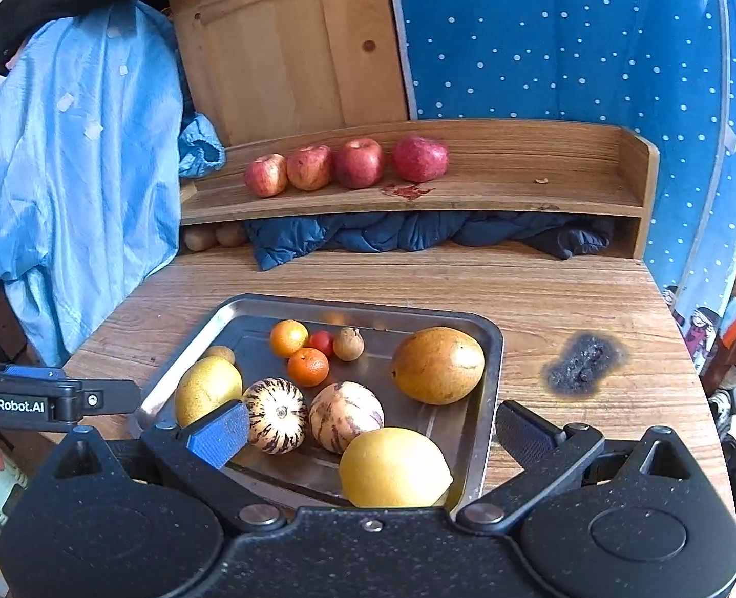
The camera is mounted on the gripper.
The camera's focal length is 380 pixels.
depth reading for the point at column 163, row 350 (cm)	38
depth reading for the pale yellow lemon seen at column 394, row 468 (cm)	19
depth reading for the point at column 578, row 346 (cm)	29
